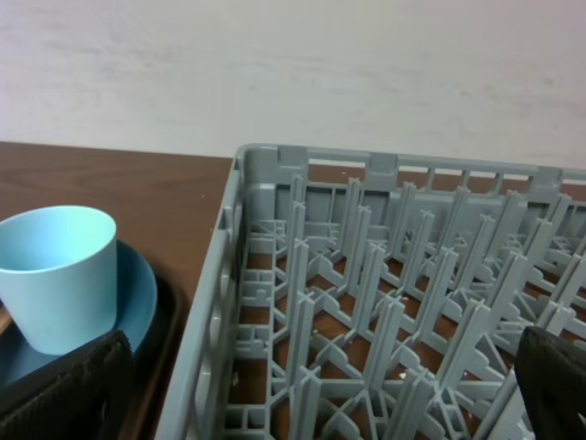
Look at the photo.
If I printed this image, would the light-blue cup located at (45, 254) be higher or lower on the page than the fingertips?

higher

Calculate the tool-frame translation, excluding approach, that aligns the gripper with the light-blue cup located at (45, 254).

left by 19 cm, down by 7 cm

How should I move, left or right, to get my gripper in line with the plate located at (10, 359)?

left

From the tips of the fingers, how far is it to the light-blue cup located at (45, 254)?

26 cm

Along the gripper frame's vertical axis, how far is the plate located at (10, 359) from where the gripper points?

down by 12 cm

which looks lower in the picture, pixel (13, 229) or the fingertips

the fingertips

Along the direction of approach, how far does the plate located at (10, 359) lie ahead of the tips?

13 cm

